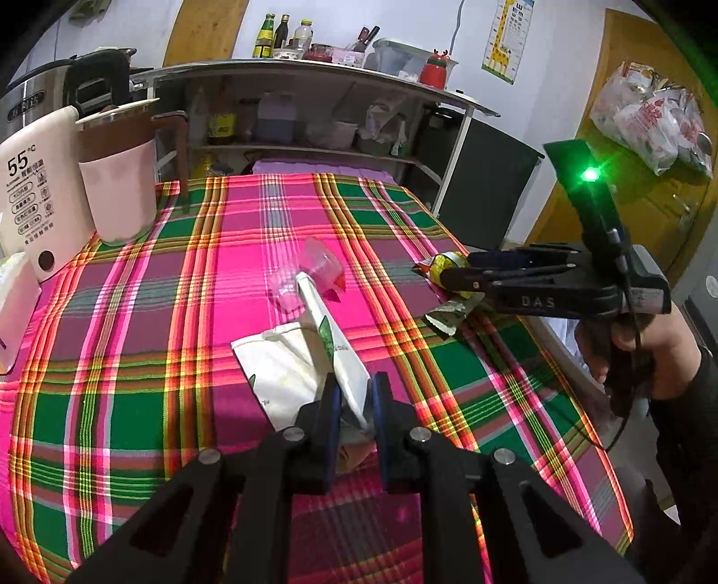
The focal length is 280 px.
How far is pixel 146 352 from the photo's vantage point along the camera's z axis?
134mm

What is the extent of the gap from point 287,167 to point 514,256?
90.1 centimetres

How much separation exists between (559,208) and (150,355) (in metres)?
1.75

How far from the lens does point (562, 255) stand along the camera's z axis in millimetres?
170

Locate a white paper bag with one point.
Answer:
[323, 342]

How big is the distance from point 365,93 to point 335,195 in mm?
959

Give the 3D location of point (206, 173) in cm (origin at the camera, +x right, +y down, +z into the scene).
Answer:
(-61.5, -56.1, 92.6)

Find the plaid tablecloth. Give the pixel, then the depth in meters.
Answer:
(135, 360), 0.128 meters

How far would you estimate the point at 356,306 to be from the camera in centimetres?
19.9

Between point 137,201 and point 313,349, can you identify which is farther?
point 137,201

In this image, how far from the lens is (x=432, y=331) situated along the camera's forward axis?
19.7 centimetres

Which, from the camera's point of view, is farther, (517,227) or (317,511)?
(517,227)

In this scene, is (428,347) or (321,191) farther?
(321,191)

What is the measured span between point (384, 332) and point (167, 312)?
15.2cm

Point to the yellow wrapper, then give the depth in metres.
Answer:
[444,263], 0.226 metres

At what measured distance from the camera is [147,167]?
0.18 m

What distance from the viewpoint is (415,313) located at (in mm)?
206

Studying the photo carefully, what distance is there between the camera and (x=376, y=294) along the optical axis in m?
0.21

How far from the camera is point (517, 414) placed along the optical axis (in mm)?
158

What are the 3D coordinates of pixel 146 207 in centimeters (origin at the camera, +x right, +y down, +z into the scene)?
(-20.4, -9.9, 20.0)
